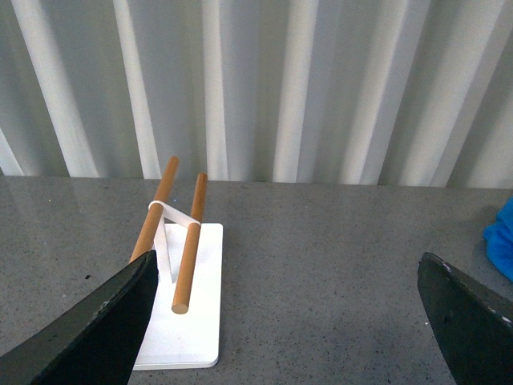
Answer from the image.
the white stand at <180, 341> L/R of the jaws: left
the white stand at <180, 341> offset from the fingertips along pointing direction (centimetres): 15.9
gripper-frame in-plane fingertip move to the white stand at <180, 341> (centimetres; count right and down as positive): -9.6, 26.0
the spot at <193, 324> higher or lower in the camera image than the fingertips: lower
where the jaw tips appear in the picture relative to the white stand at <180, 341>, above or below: above
